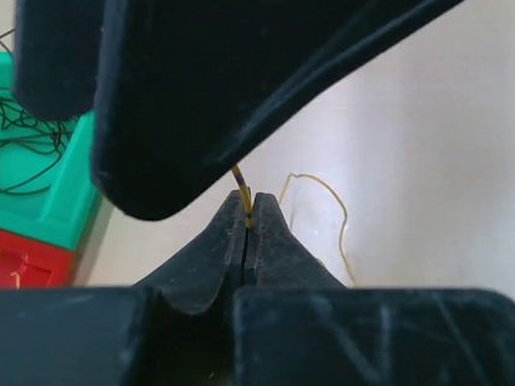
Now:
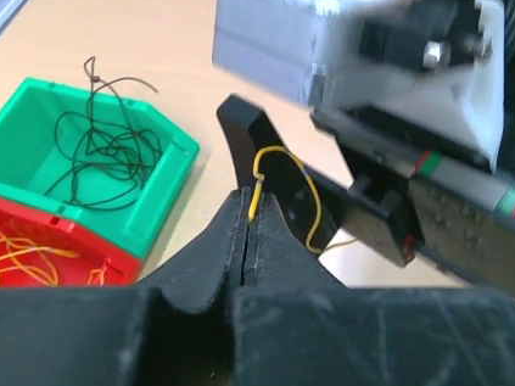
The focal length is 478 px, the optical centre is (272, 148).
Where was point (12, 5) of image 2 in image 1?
out of view
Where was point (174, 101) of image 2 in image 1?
hidden
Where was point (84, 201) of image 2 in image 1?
[5, 187]
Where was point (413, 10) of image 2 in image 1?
moved
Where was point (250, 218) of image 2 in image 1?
moved
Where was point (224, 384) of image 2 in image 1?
on the gripper
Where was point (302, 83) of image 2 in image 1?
moved
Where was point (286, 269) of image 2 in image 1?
on the gripper
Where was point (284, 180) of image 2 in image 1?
moved
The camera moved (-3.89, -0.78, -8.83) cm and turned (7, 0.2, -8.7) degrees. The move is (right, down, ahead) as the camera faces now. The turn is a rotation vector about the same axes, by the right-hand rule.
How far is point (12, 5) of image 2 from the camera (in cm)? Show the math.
In image 1: out of view, so can't triangulate
Estimated depth ≈ 66.6 cm
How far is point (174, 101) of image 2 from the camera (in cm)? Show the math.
In image 1: hidden, so can't triangulate
Estimated depth ≈ 52.6 cm
